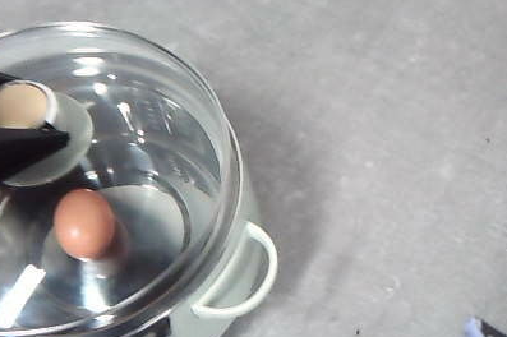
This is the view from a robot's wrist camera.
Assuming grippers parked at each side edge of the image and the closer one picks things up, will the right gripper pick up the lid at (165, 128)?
no
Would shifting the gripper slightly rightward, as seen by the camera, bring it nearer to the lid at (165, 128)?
no
